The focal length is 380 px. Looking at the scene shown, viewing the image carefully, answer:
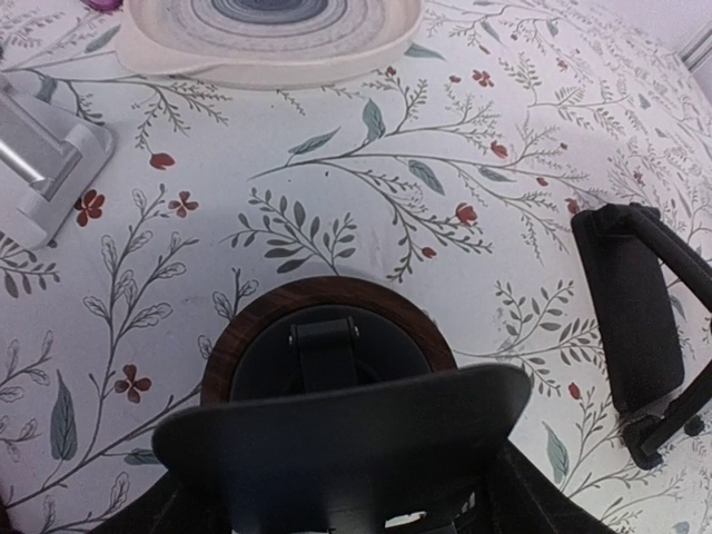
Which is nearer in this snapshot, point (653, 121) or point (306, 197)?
point (306, 197)

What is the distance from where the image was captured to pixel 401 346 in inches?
4.98

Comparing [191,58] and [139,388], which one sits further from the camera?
[191,58]

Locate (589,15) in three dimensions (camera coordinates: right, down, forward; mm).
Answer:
(285, -297, 329)

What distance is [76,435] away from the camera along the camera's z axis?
0.107 metres

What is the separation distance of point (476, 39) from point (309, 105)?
151 mm

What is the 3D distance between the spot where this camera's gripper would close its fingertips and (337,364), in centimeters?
2.7

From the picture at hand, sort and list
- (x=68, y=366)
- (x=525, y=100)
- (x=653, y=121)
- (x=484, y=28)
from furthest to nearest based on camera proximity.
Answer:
(x=653, y=121)
(x=484, y=28)
(x=525, y=100)
(x=68, y=366)

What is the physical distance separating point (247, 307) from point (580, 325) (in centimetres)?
15.8

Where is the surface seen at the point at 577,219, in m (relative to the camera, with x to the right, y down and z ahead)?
(0.127, -0.023, 0.187)

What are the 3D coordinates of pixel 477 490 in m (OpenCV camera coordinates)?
(0.030, 0.055, 0.077)

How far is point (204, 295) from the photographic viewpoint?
0.137 metres

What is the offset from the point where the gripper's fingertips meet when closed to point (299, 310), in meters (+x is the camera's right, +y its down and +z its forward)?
(-0.018, -0.035, 0.032)

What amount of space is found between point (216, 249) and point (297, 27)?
0.451 ft

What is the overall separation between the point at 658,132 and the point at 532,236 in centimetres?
24.0

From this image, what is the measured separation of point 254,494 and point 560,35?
0.401 metres

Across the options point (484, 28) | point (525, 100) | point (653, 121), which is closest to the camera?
point (525, 100)

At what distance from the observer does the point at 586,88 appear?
25.1cm

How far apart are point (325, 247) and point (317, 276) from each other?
0.071 feet

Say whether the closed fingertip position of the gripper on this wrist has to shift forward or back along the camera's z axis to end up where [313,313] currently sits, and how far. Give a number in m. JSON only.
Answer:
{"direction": "forward", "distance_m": 0.032}

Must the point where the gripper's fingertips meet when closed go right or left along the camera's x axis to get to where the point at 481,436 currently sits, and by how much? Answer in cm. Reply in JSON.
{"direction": "right", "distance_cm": 2.4}

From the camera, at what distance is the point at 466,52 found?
0.225 metres

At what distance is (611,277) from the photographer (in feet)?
0.581

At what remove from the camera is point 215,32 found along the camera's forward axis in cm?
17.5

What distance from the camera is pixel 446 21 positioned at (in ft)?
0.776

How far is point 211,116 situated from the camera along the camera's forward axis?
166mm
